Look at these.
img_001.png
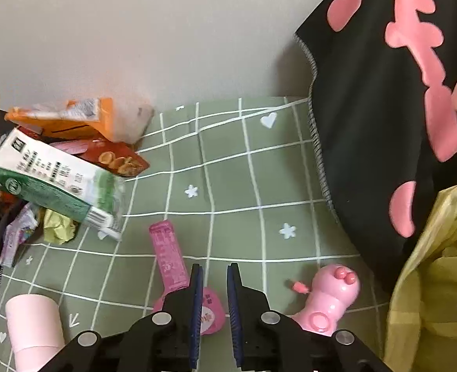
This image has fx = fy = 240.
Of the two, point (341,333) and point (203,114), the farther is point (203,114).
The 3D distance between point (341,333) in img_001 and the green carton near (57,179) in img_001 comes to 23.4 cm.
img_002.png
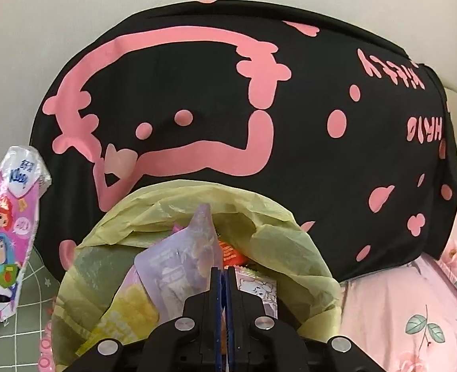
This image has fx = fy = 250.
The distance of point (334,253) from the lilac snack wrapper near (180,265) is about 37.2 cm.
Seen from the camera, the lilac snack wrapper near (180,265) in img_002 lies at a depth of 15.3 cm.
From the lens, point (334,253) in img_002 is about 43.1 cm away.
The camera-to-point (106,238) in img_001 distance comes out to 22.5 cm.
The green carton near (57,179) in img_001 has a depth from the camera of 18.1 cm.
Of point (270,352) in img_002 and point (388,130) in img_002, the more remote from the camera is point (388,130) in img_002.
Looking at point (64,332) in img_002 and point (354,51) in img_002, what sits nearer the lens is point (64,332) in img_002.
